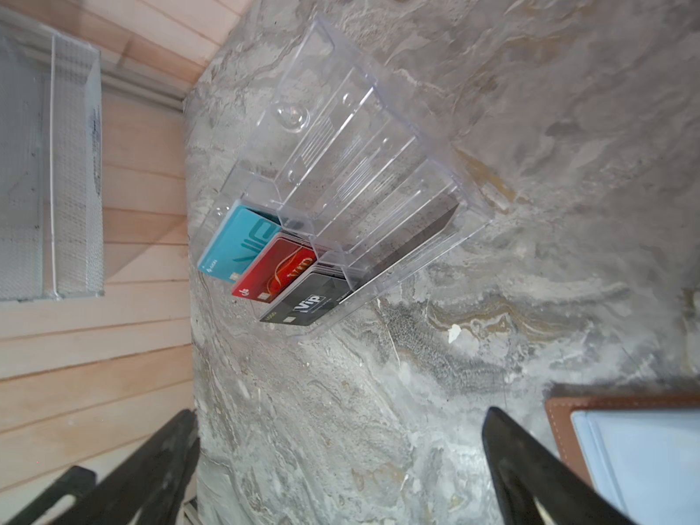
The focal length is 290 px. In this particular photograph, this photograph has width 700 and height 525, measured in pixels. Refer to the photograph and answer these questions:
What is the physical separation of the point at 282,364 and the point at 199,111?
0.41 metres

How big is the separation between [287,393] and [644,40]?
359 mm

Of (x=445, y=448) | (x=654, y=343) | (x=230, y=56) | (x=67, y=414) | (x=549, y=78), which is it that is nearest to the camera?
(x=654, y=343)

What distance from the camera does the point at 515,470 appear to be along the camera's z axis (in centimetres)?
8.4

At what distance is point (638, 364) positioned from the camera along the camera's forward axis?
0.14 meters

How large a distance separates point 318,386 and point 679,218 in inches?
10.58

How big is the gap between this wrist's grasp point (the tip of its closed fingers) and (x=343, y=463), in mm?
210

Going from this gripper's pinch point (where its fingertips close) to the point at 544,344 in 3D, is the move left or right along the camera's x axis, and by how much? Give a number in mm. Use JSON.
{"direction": "right", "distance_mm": 110}

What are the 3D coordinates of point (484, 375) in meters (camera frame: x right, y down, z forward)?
(0.083, 0.065, 0.186)

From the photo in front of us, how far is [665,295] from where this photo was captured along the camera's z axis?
0.444ft

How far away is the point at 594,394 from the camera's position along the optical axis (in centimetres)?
15.2

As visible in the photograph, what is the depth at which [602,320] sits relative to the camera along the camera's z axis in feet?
0.49

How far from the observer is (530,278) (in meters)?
0.17

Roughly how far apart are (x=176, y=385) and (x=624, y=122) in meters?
0.68

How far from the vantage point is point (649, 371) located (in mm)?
140

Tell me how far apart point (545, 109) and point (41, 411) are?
68.2 cm

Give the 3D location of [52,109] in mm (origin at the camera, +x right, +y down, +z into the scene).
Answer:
(-368, -177, 344)

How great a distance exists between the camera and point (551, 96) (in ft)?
0.53

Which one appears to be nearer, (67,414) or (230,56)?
(230,56)

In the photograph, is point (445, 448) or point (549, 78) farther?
point (445, 448)

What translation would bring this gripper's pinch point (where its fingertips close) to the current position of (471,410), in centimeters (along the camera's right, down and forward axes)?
(8.2, 3.9, 9.7)

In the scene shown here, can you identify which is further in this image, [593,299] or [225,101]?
[225,101]

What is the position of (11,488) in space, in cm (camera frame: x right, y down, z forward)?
(-47.4, 29.7, 39.4)

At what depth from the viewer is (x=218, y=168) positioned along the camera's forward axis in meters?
0.43

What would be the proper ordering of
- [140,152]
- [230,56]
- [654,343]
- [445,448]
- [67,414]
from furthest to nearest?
[140,152] > [67,414] > [230,56] > [445,448] > [654,343]

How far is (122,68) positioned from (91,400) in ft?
1.73

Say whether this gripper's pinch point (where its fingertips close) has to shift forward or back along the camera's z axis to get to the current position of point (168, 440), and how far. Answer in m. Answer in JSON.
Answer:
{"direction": "back", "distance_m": 0.019}
